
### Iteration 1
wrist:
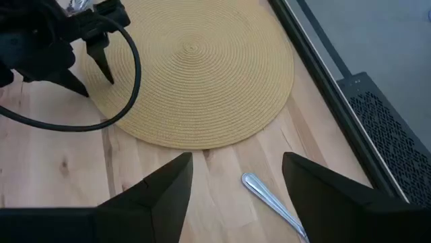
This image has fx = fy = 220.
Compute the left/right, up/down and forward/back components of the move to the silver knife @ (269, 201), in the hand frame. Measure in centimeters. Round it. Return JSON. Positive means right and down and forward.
{"right_cm": 6, "down_cm": 15, "forward_cm": 14}


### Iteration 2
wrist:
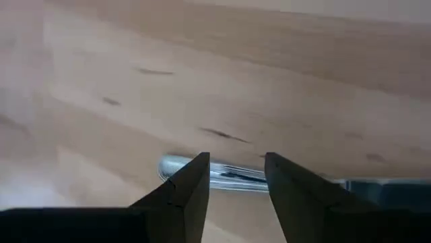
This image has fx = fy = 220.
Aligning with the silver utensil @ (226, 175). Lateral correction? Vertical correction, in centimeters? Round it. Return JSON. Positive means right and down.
{"right_cm": 0, "down_cm": 2}


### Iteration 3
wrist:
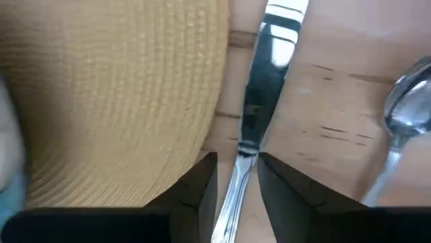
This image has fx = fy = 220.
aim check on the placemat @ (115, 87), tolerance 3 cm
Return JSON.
{"answer": false}

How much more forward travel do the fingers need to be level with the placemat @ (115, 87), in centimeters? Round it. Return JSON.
{"answer_cm": 3}

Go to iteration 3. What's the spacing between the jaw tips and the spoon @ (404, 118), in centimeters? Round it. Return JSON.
{"answer_cm": 9}

